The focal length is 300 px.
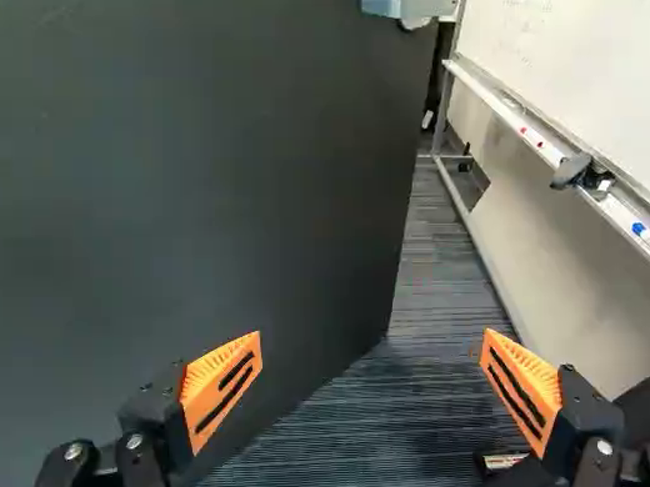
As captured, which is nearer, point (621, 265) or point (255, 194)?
point (255, 194)

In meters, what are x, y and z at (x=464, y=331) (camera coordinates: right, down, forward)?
(0.551, 0.349, 1.101)

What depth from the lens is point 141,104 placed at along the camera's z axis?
0.335 meters

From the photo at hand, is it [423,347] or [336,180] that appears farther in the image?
[423,347]

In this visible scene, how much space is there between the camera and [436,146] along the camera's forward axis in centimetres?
219.9

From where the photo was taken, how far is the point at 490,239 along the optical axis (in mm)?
1409

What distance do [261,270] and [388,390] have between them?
680mm

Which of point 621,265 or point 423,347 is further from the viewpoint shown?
point 423,347

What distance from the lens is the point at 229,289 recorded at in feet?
1.726

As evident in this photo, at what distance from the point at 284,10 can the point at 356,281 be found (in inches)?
22.09

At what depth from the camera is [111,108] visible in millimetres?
323

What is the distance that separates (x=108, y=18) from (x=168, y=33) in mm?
48

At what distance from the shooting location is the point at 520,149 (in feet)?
4.015

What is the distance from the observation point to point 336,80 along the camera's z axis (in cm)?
45.8

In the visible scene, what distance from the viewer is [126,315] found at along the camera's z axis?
1.424 ft

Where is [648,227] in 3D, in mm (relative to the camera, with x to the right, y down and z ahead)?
(653, -35, 525)

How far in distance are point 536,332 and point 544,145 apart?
0.674m

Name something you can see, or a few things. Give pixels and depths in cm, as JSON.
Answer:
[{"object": "whiteboard", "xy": [635, 76], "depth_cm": 58.2}]
